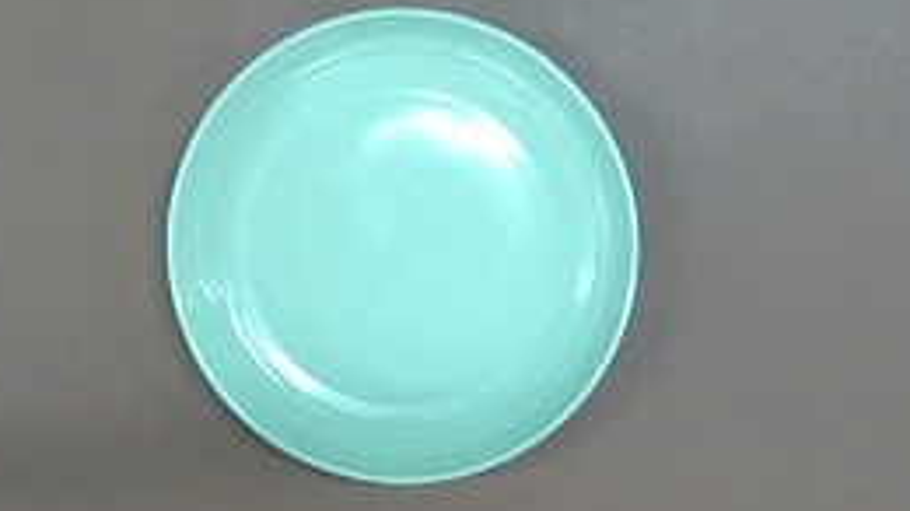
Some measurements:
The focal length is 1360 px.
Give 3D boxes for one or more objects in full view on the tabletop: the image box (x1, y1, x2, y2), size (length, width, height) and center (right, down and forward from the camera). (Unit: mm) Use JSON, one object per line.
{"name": "mint green plate", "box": [168, 10, 640, 483], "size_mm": [194, 193, 19], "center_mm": [-22, -2, 588]}

